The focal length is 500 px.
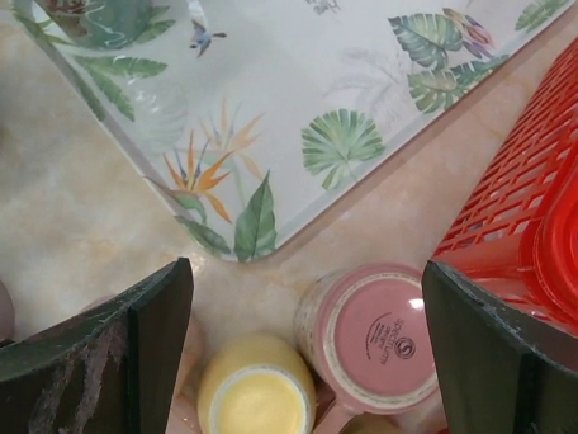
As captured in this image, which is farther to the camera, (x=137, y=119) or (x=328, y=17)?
(x=328, y=17)

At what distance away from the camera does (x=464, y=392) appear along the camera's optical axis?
0.11m

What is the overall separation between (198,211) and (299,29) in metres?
0.18

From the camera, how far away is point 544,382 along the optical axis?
0.07 meters

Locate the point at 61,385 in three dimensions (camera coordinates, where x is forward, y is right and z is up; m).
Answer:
(0.074, -0.033, -0.024)

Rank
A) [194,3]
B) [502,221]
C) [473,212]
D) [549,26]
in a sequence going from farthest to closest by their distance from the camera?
[549,26], [194,3], [473,212], [502,221]

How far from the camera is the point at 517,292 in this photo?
7.98 inches

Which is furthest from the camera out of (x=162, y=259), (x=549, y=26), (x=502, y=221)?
(x=549, y=26)

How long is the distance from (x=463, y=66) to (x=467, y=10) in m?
0.06

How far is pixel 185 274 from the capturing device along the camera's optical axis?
140mm

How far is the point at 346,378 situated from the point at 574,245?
0.492ft

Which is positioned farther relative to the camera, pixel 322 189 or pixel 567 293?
pixel 322 189

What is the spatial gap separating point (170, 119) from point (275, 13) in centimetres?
13.0

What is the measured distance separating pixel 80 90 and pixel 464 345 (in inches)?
14.67

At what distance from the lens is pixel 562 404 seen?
6.6cm

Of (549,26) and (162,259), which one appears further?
(549,26)

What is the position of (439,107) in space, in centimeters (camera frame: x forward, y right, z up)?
(42.8, 13.3, 9.7)

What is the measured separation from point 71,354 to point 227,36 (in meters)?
0.38

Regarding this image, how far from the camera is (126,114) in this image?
40.2 cm

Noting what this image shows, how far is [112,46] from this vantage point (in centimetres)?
40.5

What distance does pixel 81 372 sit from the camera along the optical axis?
80 mm

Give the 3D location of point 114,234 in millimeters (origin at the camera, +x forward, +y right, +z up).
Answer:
(391, -134, -13)

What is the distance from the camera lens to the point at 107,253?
1.274ft
